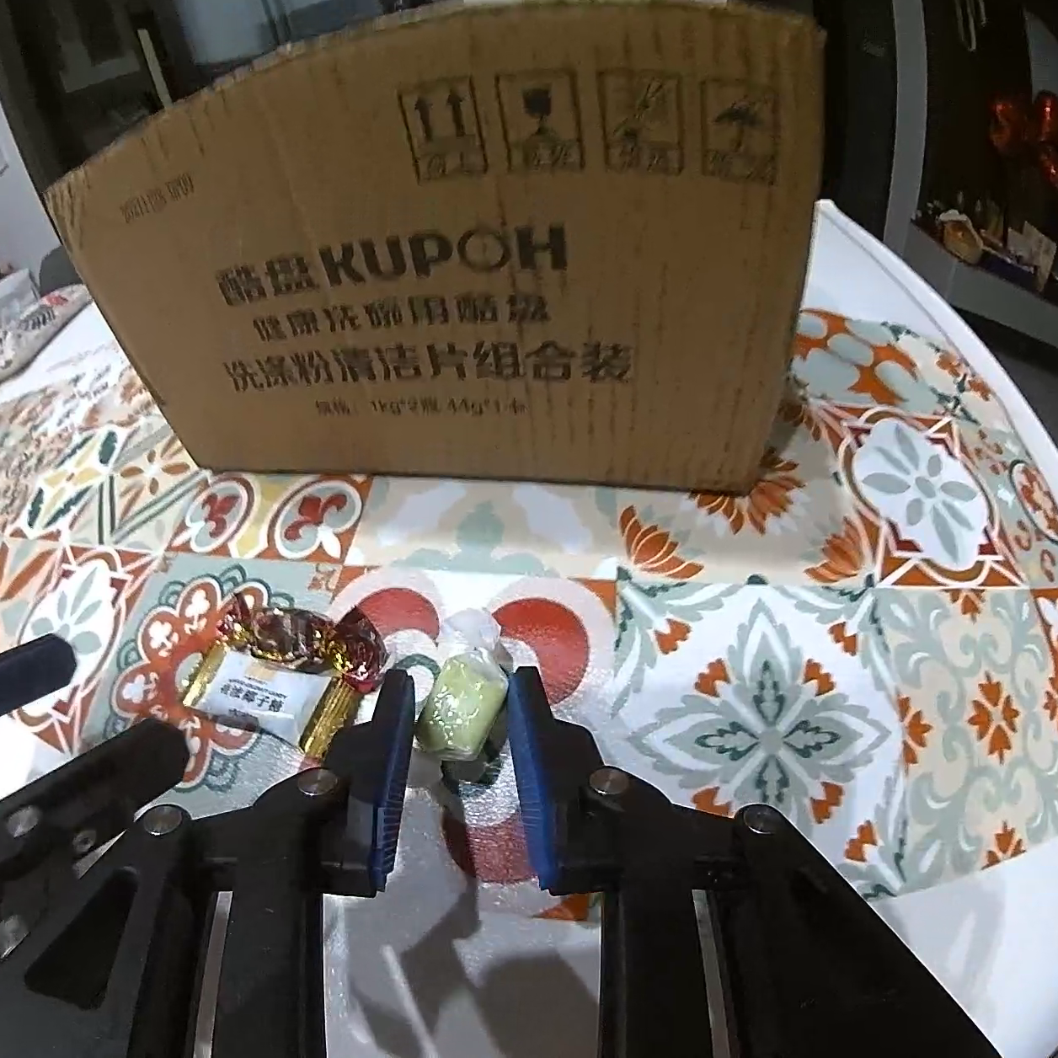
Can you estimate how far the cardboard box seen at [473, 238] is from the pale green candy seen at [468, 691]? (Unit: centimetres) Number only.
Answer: 11.0
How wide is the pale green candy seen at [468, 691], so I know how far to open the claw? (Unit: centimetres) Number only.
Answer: 1.7
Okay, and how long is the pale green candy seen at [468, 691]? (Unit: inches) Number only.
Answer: 1.0
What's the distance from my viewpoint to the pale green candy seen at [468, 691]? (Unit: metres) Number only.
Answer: 0.122
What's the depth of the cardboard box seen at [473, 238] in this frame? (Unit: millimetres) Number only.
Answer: 110
